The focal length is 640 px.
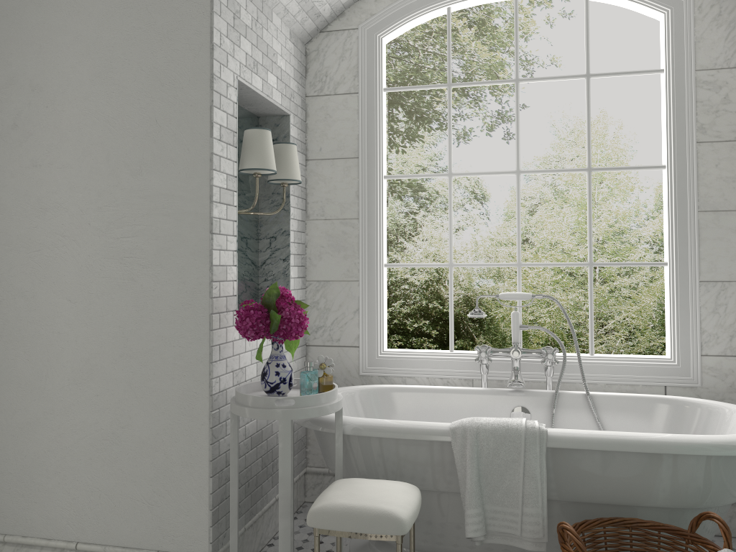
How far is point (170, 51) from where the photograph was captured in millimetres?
2717

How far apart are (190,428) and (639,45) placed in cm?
779

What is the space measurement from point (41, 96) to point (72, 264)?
0.77m

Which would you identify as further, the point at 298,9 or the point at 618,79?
the point at 618,79

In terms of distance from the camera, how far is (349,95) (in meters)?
3.79

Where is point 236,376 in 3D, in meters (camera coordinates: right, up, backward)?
(-0.59, -0.57, -2.86)

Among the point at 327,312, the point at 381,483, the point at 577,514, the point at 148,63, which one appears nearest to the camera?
the point at 381,483

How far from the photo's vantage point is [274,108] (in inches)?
135

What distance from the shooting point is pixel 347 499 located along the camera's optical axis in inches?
85.7

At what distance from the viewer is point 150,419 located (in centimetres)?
269

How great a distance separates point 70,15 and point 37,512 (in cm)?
220

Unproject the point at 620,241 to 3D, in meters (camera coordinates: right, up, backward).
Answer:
(3.26, 0.10, -8.22)

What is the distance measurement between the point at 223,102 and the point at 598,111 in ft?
22.2

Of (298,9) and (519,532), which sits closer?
(519,532)

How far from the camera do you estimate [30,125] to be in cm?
286

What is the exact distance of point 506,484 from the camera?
2413mm

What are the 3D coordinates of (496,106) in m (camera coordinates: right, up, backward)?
(1.74, 1.93, -8.63)

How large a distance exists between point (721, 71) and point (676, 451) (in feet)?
6.83

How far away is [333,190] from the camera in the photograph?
12.5 feet

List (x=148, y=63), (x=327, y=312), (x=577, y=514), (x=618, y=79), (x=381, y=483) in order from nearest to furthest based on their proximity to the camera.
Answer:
(x=381, y=483) < (x=577, y=514) < (x=148, y=63) < (x=327, y=312) < (x=618, y=79)

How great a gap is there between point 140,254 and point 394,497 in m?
1.45

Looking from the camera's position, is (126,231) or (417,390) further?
(417,390)

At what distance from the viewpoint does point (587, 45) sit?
3518 mm
